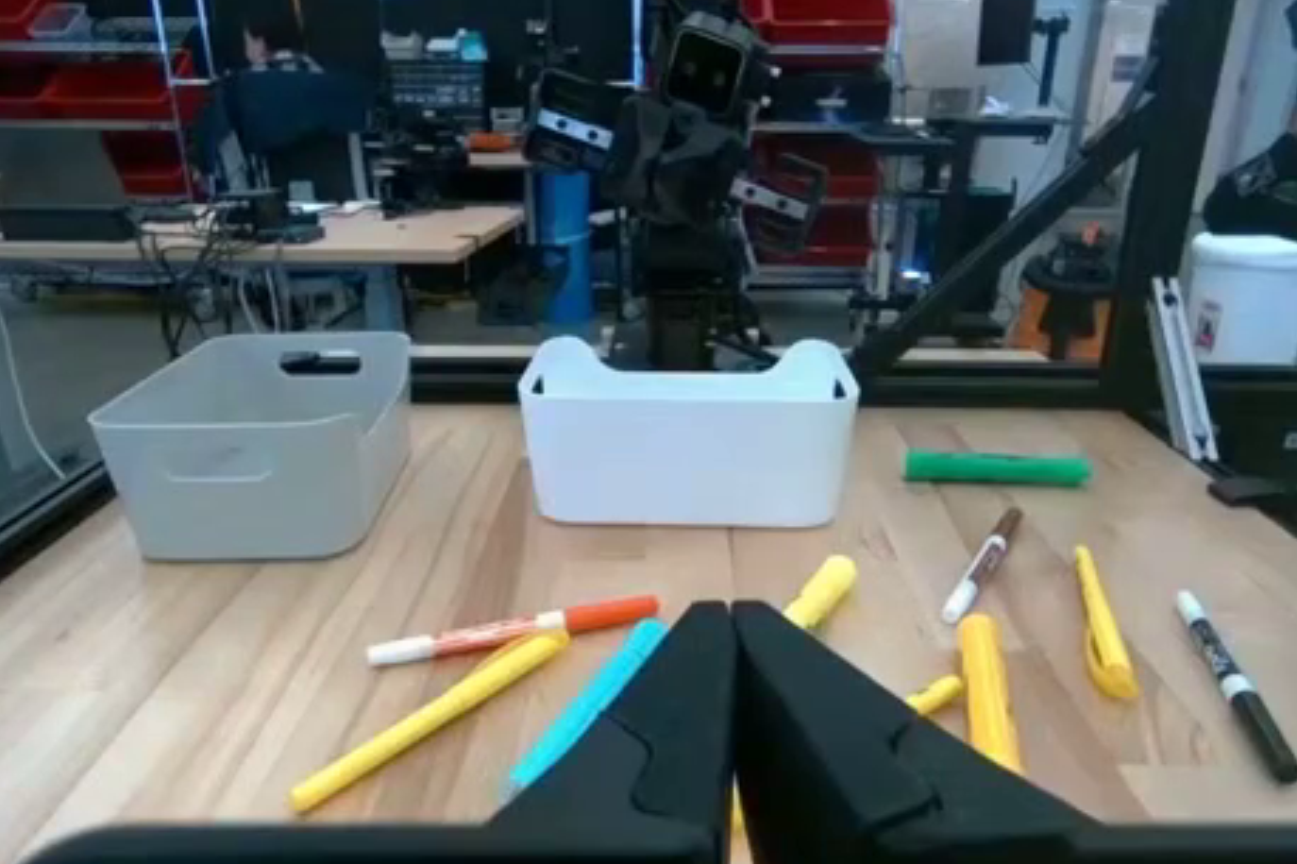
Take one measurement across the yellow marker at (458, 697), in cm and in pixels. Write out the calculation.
True span ~ 13.4 cm
Edge pixels: (293, 803), (560, 632)
Apparent span = sqrt((560 - 293)**2 + (803 - 632)**2) = 317 px
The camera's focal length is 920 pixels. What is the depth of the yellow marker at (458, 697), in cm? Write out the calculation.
Depth = focal length * true span / apparent span = 920 * 13.4 / 317 = 38.9 cm
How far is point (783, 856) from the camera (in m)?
0.082
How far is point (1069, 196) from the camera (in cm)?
70.4
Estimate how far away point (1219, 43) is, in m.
0.634
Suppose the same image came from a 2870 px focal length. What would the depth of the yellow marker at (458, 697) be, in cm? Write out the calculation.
Depth = focal length * true span / apparent span = 2870 * 13.4 / 317 = 121.3 cm
